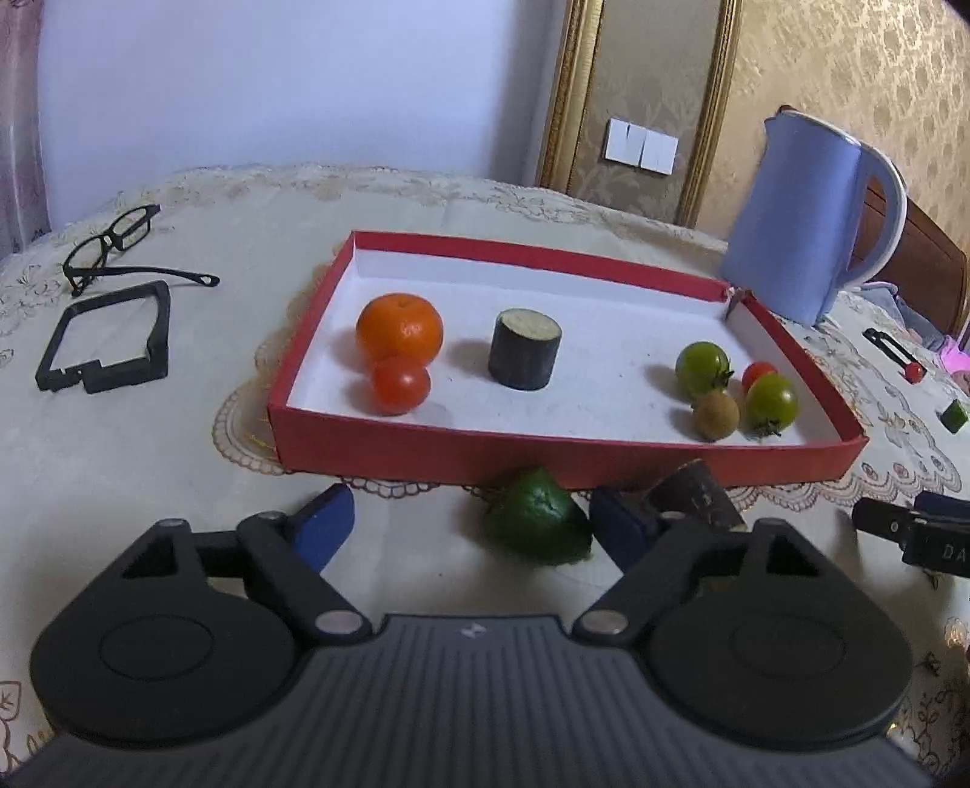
Measure the width of the red tomato located at column 399, row 379 from the image. 2.5 centimeters
Please report the distance between the lens and the brown fruit located at column 715, row 411. 20.8 centimeters
